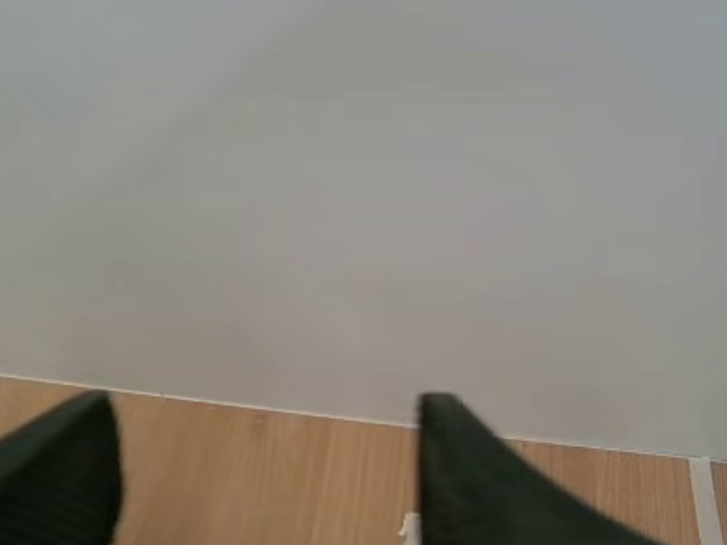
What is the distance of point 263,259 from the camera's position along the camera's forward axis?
1.276 feet

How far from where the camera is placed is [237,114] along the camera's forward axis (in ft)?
1.06

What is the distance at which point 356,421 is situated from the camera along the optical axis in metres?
0.48

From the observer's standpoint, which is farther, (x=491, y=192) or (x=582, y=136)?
(x=491, y=192)

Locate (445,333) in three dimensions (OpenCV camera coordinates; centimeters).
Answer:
(4.5, 3.4, 40.5)

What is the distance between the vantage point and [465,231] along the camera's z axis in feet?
1.14

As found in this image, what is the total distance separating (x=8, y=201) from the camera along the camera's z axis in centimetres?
39.3

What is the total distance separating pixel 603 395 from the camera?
41.8cm

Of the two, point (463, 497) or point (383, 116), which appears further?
point (383, 116)

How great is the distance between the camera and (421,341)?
414mm

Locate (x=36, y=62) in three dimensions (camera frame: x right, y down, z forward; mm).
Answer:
(-150, -97, 321)

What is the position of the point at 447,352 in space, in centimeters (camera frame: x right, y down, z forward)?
(4.7, 4.5, 41.7)

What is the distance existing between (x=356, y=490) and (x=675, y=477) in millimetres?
190

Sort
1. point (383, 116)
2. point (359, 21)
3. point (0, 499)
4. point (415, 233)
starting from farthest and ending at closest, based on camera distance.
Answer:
point (415, 233) → point (383, 116) → point (359, 21) → point (0, 499)

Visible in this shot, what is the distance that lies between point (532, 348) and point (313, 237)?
0.446 ft

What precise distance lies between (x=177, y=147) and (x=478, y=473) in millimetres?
285

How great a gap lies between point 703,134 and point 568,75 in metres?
0.06

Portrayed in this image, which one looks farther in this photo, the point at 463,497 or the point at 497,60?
the point at 497,60

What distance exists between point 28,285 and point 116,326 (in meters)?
0.06

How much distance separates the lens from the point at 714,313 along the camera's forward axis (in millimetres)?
357

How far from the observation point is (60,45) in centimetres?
31.2

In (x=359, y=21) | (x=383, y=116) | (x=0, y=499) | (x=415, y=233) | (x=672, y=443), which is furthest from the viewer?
(x=672, y=443)

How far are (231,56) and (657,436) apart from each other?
327 millimetres
